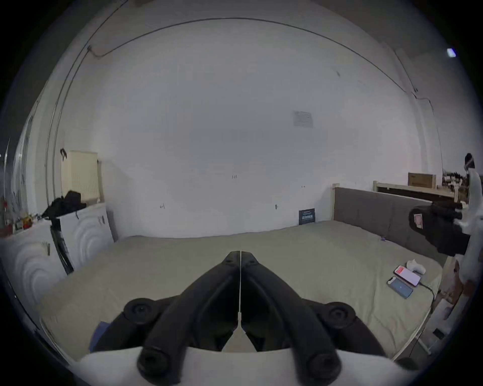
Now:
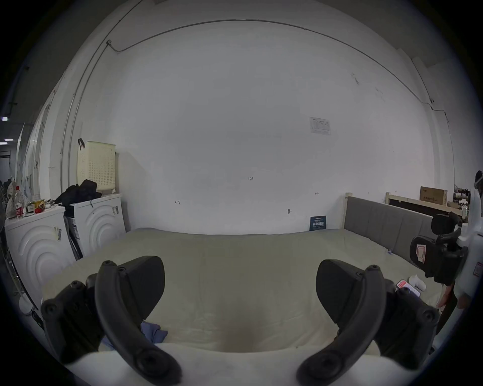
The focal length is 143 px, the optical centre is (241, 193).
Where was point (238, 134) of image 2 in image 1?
[219, 133]
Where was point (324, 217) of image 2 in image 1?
[312, 210]
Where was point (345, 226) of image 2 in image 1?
[335, 217]
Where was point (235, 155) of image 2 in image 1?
[216, 154]
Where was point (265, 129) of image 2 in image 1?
[246, 125]
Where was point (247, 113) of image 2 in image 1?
[226, 111]
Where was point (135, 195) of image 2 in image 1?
[120, 203]
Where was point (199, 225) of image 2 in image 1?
[186, 228]
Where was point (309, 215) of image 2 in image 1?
[297, 209]
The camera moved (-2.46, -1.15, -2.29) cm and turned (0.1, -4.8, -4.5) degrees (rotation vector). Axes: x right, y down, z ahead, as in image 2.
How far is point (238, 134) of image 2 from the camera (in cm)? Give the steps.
Same point in image 1: (219, 133)
Lens distortion: small
Without the rotation = (219, 133) rotated by (-0.1, 4.8, 4.5) degrees = (236, 133)
Shift in x = 236 - 238 = -2 px, too small to triangulate
Depth by eye ≈ 111.1 cm
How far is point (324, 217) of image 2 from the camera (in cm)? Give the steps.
Same point in image 1: (312, 210)
Lens distortion: too large to triangulate
Depth by eye ≈ 120.5 cm
